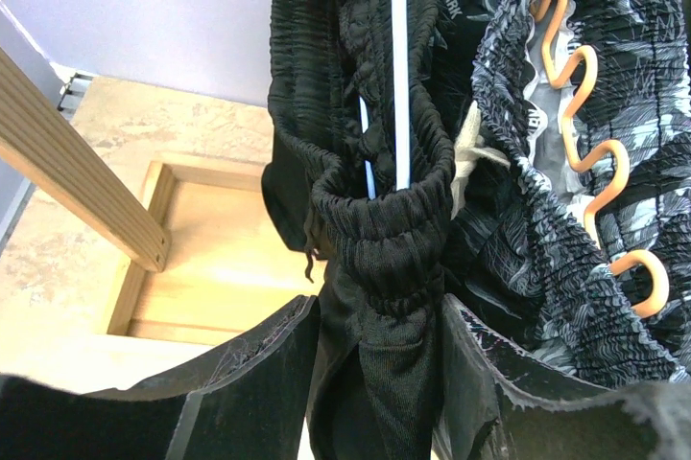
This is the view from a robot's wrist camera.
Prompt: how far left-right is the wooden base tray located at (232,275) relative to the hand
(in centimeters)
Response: left by 19.8 cm

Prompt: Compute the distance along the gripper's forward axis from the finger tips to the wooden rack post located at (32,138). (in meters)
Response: roughly 0.144 m

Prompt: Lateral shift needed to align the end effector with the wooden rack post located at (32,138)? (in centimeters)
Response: left by 23.1 cm

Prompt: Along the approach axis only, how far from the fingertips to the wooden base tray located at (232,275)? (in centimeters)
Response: roughly 22.5 cm

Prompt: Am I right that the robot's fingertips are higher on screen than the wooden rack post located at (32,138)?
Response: no

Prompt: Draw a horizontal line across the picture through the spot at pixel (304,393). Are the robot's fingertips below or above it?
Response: above

